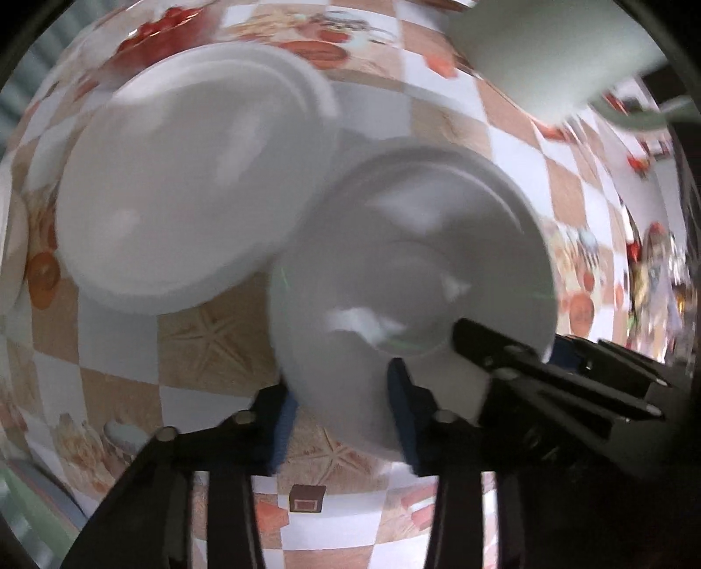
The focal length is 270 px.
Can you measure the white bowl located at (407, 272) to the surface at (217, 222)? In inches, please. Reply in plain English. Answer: The distance from the white bowl located at (407, 272) to the surface at (217, 222) is 4.4 in.
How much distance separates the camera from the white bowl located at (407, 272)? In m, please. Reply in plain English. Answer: The white bowl located at (407, 272) is at a depth of 0.141 m.
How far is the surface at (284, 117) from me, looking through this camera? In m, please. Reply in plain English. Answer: The surface at (284, 117) appears at a camera distance of 0.146 m.
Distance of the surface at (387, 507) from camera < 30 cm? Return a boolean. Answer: true
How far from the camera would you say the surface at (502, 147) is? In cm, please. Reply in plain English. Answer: The camera sees the surface at (502, 147) at a depth of 17.9 cm.
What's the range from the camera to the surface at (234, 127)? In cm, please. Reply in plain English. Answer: In camera coordinates, the surface at (234, 127) has a depth of 14.2 cm.
